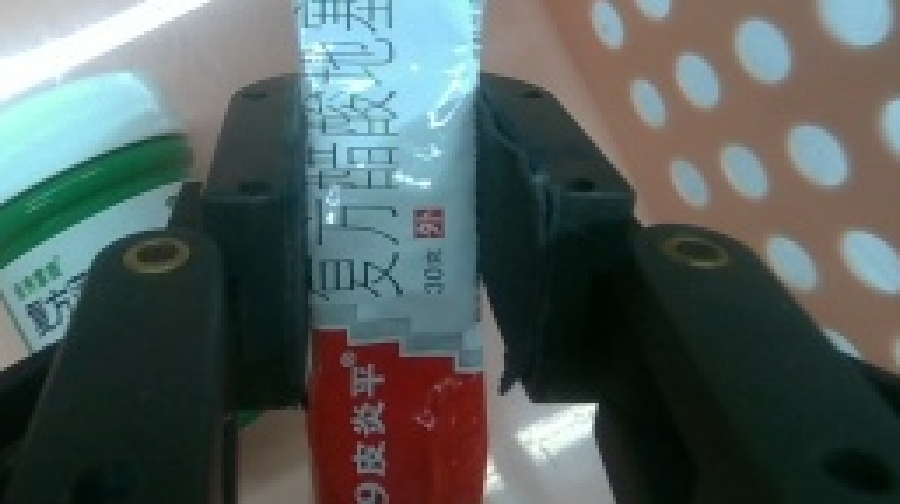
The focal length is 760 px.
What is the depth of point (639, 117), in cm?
13.2
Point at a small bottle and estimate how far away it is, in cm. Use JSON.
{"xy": [61, 180], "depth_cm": 10.4}
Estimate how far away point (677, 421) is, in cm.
6.4
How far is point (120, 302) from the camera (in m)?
0.071
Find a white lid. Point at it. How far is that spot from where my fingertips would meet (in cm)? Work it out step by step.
Where the fingertips would meet: pixel (381, 157), depth ≈ 10.8 cm
White lid: pixel (96, 113), depth ≈ 10.6 cm
Ahead = object depth - fingertip depth = 10.6 - 10.8 = -0.2 cm
Right of the fingertips ≈ -4.0 cm
Down from the fingertips ≈ -0.6 cm
Distance = √(ahead² + right² + down²) = √((-0.2)² + (-4.0)² + (-0.6)²) = 4.0 cm
